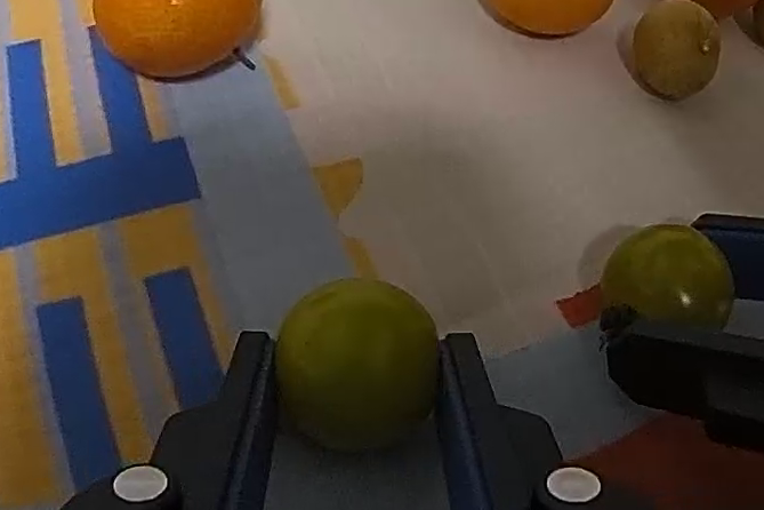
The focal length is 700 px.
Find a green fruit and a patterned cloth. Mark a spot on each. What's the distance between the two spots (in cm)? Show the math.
Green fruit: at (359, 355), depth ≈ 10.4 cm
Patterned cloth: at (22, 429), depth ≈ 11.4 cm
Difference in the image plane ≈ 6.5 cm
Depth difference = 11.4 - 10.4 = 1.0 cm
Straight-line distance = sqrt(difference in the image plane^2 + depth difference^2) = sqrt(6.5^2 + 1.0^2) = 6.6 cm
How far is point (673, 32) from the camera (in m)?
0.168
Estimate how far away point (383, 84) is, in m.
0.173
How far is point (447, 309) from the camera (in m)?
0.139
